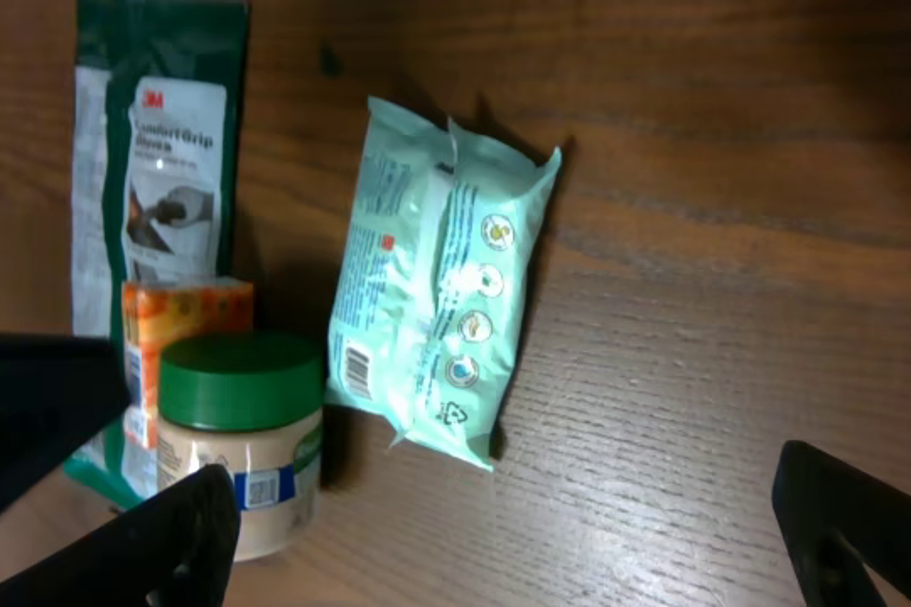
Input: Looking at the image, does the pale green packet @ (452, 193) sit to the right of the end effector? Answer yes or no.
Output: no
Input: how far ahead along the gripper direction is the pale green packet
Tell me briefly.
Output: Close to 11.8 cm.
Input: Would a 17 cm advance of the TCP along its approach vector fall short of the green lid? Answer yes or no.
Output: no
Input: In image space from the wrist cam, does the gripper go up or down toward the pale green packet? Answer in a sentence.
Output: Go up.
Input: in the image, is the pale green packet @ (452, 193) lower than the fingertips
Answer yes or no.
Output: No.
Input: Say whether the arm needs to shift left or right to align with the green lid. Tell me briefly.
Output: Going by the photo, left.
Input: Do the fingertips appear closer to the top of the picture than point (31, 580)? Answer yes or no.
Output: Yes.
